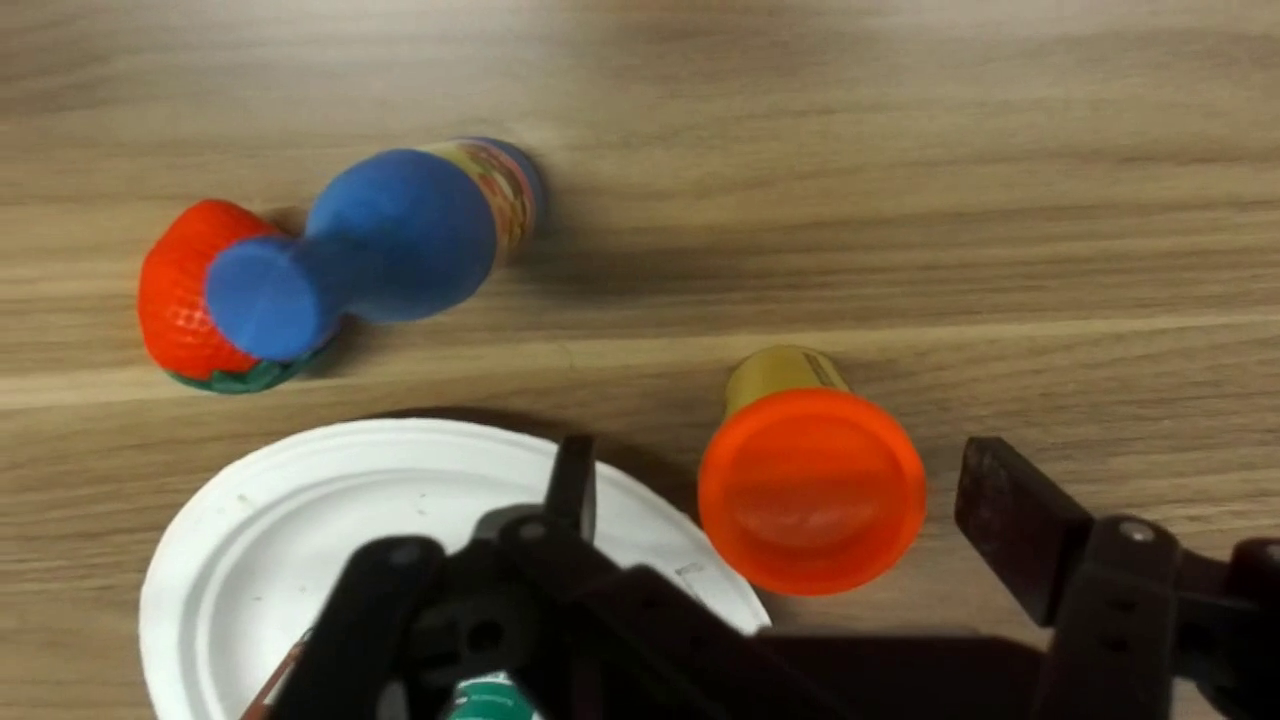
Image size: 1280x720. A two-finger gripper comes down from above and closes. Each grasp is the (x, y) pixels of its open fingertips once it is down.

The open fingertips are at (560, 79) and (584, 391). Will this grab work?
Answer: No

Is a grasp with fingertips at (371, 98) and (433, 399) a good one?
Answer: Yes

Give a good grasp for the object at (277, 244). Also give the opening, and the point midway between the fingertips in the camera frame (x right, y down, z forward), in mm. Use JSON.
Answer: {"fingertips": [[319, 63], [421, 427]], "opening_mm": 64, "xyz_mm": [-47, -18, 128]}

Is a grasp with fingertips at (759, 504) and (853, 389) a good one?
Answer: No

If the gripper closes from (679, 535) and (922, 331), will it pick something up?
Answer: Yes

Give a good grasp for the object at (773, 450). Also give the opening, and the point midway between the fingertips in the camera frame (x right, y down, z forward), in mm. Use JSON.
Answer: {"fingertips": [[660, 472], [937, 409]], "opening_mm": 73, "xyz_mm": [40, 20, 192]}

